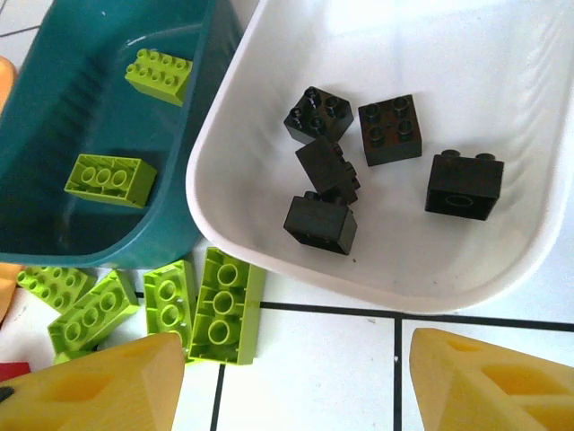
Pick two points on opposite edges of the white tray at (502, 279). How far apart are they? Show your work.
Real span ≈ 16.3 cm
Opposite edges: (190, 156), (567, 156)
Apparent span = 567 - 190 = 377 px
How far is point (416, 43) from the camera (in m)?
0.239
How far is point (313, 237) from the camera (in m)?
0.189
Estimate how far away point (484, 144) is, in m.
0.202
